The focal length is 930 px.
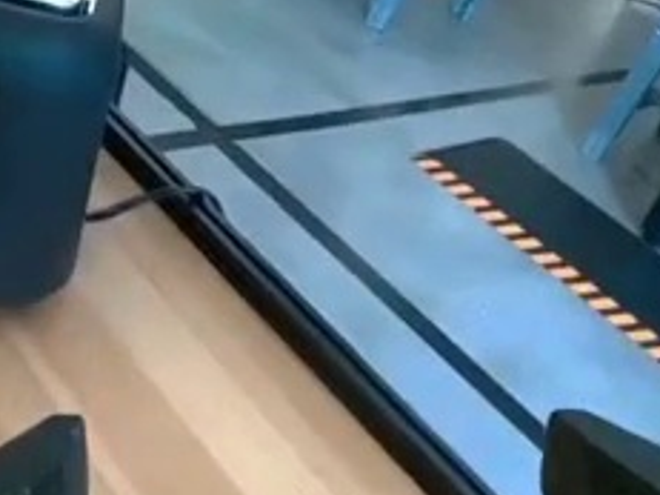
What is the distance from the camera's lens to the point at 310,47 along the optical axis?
3272 mm

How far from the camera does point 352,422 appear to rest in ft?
1.782

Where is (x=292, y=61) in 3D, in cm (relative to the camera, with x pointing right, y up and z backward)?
(-13.3, 61.1, -313.5)

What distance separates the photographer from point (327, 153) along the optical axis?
106.23 inches

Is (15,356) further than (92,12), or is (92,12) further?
(15,356)

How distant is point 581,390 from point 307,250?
2.344 ft

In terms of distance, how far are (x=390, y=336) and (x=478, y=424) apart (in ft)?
0.921

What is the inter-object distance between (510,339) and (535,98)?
5.231 feet

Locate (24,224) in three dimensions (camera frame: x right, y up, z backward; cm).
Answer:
(-15.6, 1.2, -46.1)

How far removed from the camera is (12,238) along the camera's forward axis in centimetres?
46.5

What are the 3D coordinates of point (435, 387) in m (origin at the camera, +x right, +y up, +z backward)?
(0.221, -0.302, -2.027)

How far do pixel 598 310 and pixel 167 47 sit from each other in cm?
148.0

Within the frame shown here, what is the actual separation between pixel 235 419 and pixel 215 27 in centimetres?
277.3

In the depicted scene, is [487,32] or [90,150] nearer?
[90,150]

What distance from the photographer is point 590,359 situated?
2335 mm

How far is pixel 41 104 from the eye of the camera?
1.396 ft

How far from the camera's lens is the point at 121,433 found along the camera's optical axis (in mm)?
470

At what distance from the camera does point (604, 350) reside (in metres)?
2.393

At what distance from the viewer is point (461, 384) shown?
2062mm

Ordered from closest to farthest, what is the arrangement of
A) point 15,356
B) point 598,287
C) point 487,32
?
1. point 15,356
2. point 598,287
3. point 487,32

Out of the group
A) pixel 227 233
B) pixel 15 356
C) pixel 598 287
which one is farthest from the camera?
pixel 598 287

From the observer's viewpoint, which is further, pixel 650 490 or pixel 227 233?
pixel 227 233

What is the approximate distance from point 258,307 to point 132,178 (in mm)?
145
